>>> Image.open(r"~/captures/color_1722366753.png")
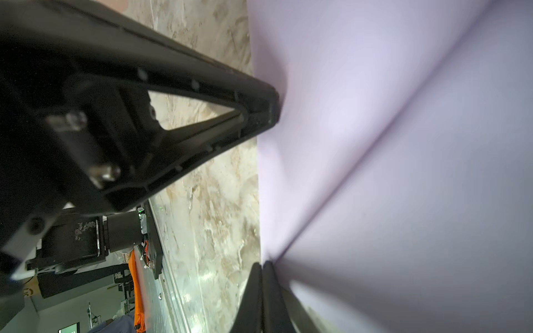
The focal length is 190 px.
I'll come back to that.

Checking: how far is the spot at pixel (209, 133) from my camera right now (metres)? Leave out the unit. 0.081
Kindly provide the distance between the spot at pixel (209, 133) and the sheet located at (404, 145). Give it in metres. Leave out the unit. 0.069
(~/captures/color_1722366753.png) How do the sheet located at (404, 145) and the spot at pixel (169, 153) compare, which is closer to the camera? sheet located at (404, 145)
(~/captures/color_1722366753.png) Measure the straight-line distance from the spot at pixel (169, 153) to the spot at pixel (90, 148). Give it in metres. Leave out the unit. 0.026
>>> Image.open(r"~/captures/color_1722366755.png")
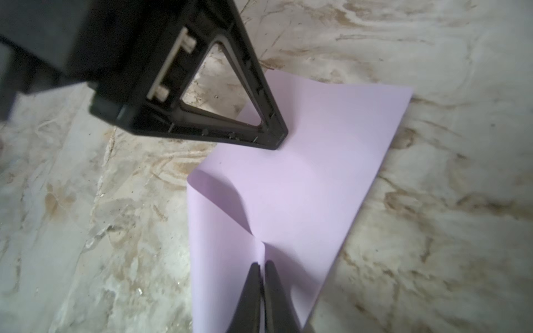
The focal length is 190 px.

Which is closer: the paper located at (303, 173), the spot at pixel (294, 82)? paper located at (303, 173)
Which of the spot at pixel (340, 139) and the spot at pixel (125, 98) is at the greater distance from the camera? spot at pixel (340, 139)
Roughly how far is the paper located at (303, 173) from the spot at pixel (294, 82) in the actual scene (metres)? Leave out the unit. 0.066
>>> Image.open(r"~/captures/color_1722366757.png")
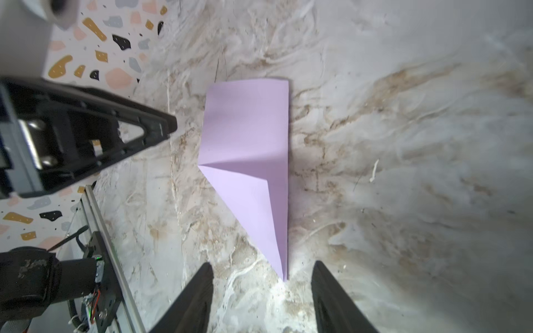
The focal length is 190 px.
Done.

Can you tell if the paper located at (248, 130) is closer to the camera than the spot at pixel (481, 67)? No.
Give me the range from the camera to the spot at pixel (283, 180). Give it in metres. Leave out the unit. 0.191
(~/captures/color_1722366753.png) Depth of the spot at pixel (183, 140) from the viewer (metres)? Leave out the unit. 0.085
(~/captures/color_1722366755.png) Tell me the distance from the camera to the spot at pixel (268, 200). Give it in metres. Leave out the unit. 0.111
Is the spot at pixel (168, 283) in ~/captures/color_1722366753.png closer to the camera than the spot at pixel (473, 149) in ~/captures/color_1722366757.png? No.
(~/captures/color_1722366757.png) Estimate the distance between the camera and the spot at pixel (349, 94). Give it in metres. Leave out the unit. 0.181
